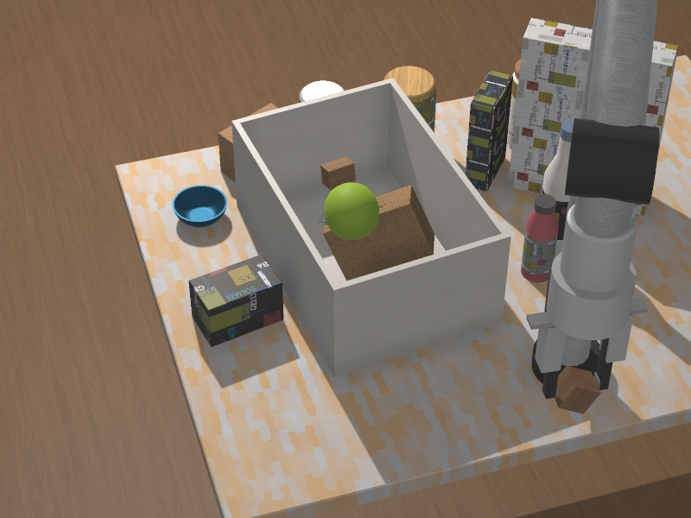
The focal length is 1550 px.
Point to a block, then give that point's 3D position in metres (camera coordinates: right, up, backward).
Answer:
[338, 173], at (-0.011, 0.123, -2.220)

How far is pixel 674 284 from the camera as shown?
2.259 meters

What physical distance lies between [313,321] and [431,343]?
169mm

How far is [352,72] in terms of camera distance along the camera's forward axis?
3.668 m

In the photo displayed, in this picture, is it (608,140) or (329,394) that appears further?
(329,394)

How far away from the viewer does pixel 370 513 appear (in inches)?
108.12

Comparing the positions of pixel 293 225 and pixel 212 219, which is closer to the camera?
pixel 293 225

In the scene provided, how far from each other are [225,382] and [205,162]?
0.467m

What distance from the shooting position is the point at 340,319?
205.2cm

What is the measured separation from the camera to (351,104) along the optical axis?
2323mm

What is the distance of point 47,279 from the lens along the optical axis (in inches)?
124.67

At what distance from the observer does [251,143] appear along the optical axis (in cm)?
222.2

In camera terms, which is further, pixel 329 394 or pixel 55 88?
pixel 55 88

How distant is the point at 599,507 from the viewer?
2.757 m

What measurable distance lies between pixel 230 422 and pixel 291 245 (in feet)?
0.858

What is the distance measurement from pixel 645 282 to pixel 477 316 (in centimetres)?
27.5

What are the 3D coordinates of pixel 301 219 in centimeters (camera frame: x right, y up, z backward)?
(-6.8, 6.0, -235.3)

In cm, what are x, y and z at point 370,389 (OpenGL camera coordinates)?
(3.4, -17.9, -211.1)
